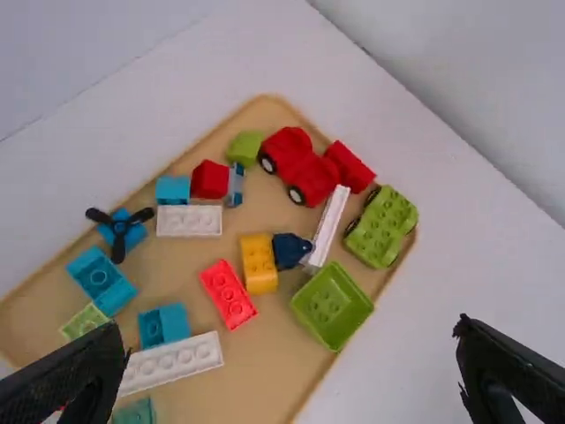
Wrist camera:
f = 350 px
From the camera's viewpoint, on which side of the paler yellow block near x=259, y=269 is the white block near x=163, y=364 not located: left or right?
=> right
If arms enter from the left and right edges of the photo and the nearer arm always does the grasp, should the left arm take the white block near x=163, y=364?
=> yes
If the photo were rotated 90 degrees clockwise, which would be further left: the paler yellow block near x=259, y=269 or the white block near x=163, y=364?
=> the white block
